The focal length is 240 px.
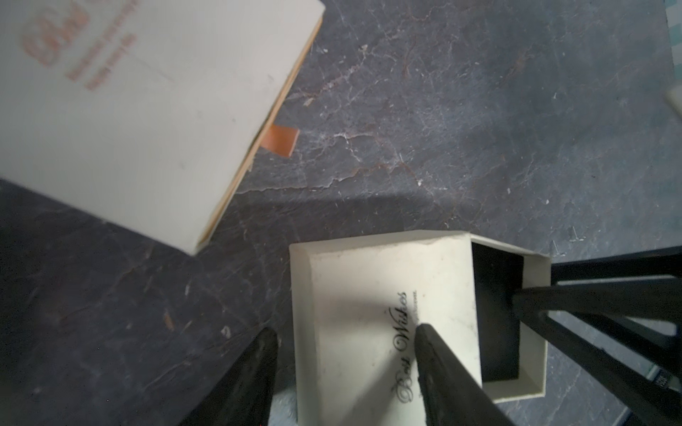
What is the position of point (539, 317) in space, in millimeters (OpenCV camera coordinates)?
(112, 60, 137)

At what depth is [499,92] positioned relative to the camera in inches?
7.29

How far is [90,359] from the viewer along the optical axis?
0.270 feet

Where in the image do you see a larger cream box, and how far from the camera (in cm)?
[129, 110], 6.2 cm

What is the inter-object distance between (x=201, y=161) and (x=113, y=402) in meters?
0.088

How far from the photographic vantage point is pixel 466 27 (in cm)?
17.3

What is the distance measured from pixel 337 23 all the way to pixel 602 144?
1.022 ft

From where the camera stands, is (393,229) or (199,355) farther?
(393,229)

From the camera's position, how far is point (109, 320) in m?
0.085

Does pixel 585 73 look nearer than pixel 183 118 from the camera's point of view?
No

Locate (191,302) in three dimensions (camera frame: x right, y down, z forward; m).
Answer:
(-0.061, 0.036, 0.095)

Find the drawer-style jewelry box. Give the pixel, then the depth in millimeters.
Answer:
[368,313], 88 millimeters

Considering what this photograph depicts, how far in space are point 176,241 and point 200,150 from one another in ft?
0.081

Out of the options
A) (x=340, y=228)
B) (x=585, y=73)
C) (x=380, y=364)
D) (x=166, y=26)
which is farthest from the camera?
(x=585, y=73)

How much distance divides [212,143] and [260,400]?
0.076 m

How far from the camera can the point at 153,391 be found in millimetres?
89

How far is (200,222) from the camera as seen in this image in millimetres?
67

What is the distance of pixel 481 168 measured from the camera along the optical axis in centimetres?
17.2

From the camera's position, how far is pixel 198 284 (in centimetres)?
9.6
